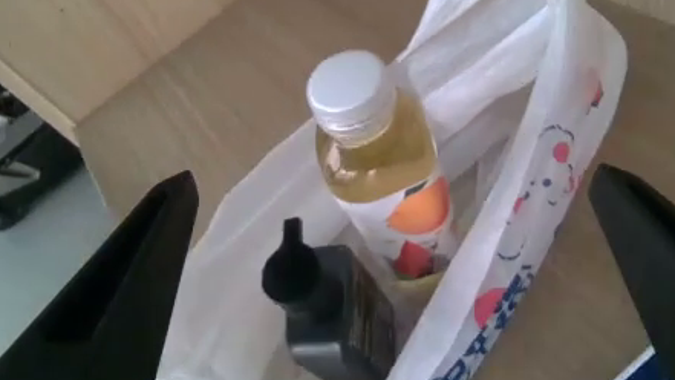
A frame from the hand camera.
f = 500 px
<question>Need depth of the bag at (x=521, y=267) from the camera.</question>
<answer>27.1 cm</answer>
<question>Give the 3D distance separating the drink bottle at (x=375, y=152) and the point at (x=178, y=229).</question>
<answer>14.3 cm</answer>
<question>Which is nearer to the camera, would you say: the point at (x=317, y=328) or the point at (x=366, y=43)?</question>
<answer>The point at (x=317, y=328)</answer>
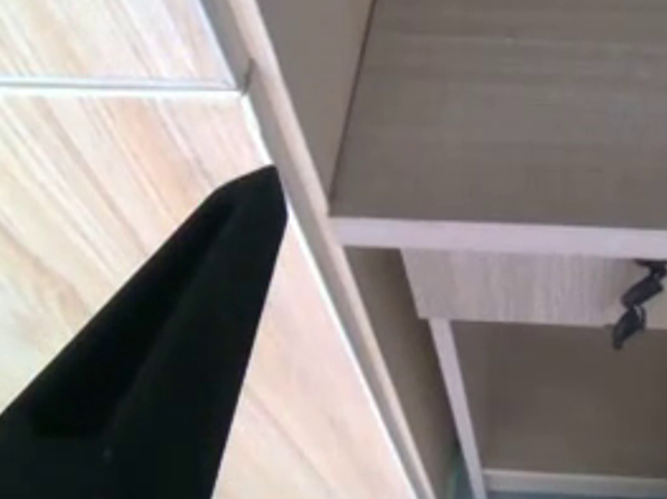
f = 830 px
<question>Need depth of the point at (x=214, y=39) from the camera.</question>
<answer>32.4 cm</answer>
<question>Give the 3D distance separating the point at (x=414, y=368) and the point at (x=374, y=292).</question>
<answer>17.8 cm</answer>
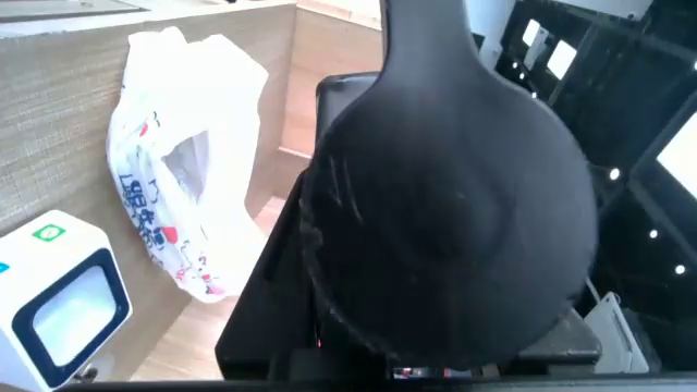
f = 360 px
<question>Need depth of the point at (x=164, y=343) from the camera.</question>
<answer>57.4 cm</answer>
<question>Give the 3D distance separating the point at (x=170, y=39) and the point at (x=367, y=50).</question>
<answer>48.5 cm</answer>
